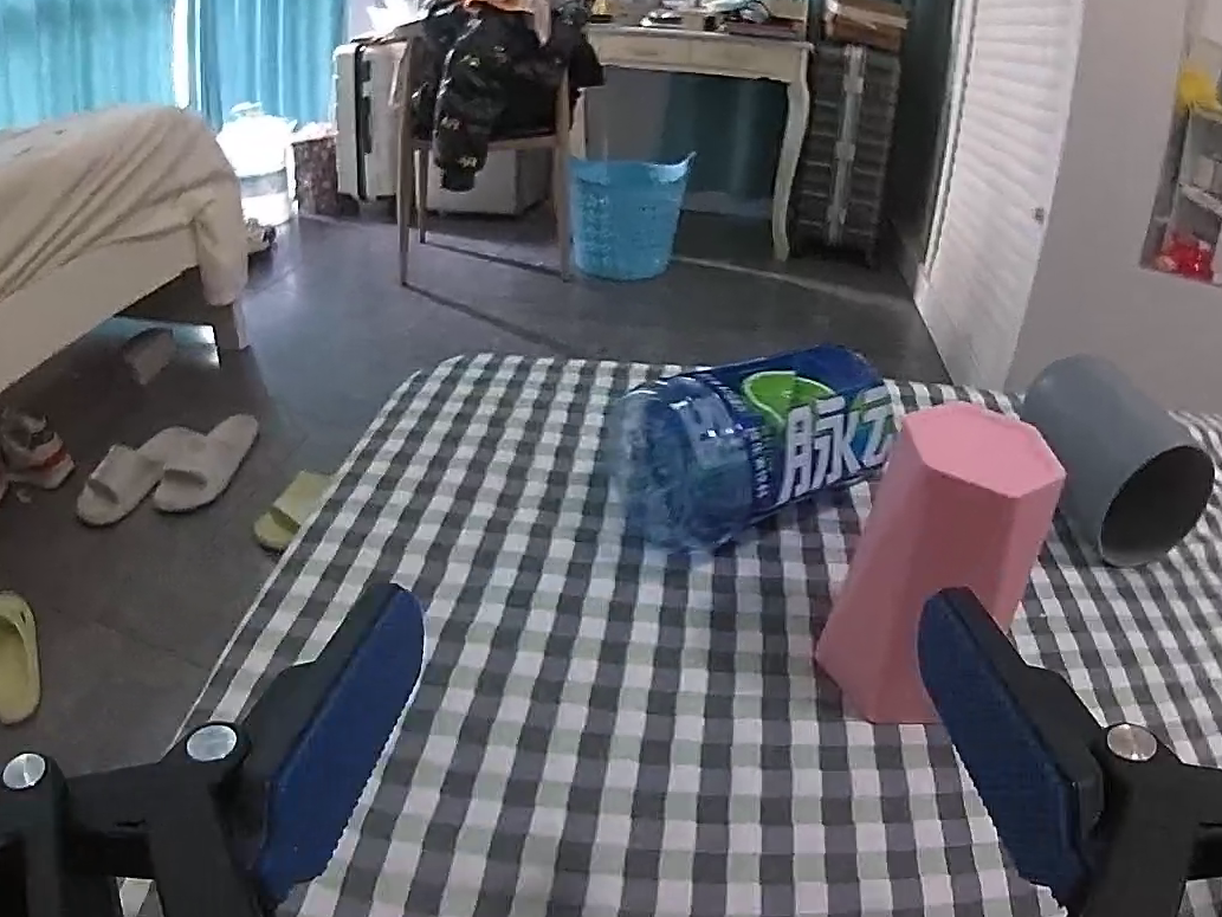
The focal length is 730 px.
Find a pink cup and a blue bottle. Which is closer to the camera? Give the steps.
Pink cup: at (968, 495), depth ≈ 18.8 cm
Blue bottle: at (705, 451), depth ≈ 26.5 cm
Depths: 18.8 < 26.5
Answer: pink cup
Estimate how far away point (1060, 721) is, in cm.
7.1
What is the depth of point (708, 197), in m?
2.646
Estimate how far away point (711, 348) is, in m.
1.710
